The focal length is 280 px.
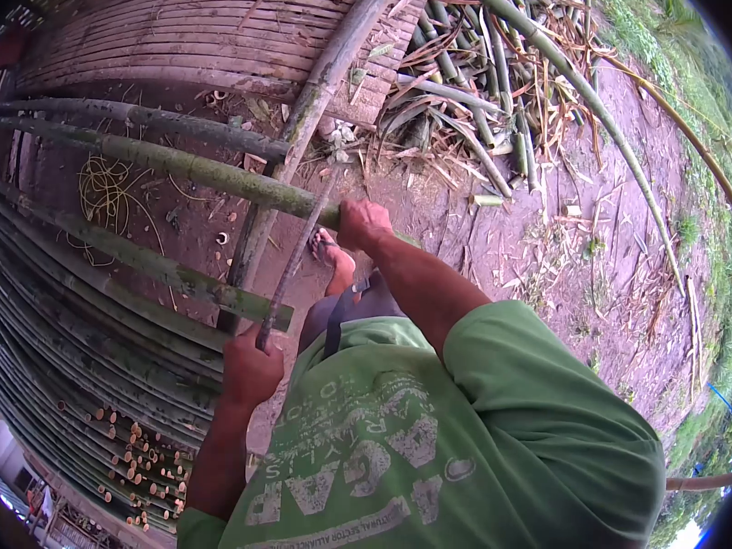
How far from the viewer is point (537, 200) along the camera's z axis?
1.245 meters

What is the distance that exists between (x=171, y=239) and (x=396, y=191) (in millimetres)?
1039

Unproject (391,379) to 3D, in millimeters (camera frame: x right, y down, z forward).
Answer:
(26, 104, 267)

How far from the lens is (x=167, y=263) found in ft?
1.706

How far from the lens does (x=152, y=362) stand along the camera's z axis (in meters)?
0.568

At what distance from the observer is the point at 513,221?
1256 millimetres

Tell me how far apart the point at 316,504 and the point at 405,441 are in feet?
0.291

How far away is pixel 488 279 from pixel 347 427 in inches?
50.08

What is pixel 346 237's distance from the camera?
480 millimetres

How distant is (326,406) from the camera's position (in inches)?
10.89

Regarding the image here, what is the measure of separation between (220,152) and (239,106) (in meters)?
0.215

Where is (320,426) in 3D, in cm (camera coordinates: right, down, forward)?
(-4.4, 15.3, 25.1)

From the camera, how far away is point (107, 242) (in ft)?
1.508

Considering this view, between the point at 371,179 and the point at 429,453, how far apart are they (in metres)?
1.079

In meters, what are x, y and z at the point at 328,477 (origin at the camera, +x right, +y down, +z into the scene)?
(-0.029, 0.168, 0.187)

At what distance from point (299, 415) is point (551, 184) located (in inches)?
61.23

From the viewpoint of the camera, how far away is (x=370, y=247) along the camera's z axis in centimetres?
43.2

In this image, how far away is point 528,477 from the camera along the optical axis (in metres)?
0.103
